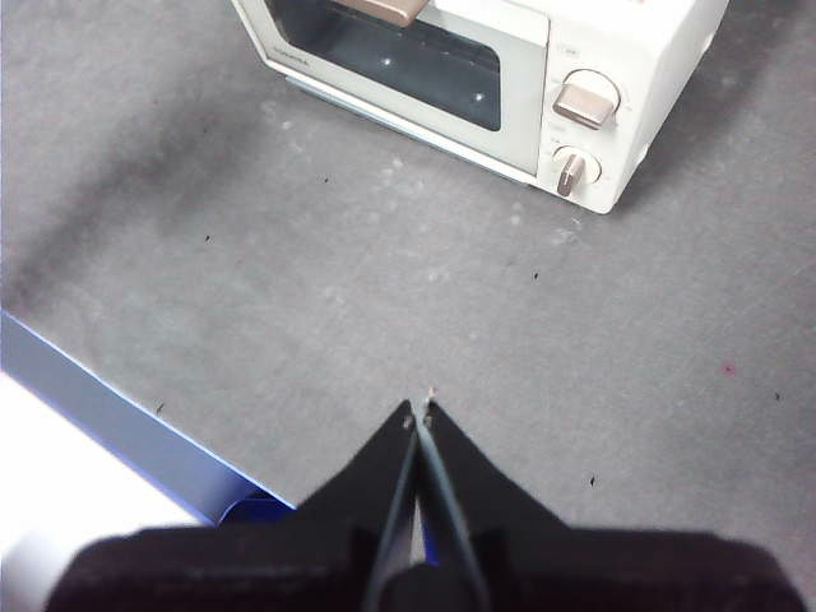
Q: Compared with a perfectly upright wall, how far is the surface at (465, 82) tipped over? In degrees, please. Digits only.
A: 18
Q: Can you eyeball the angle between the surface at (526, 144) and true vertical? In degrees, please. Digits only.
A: 2
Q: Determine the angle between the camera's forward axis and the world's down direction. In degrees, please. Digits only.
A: 23
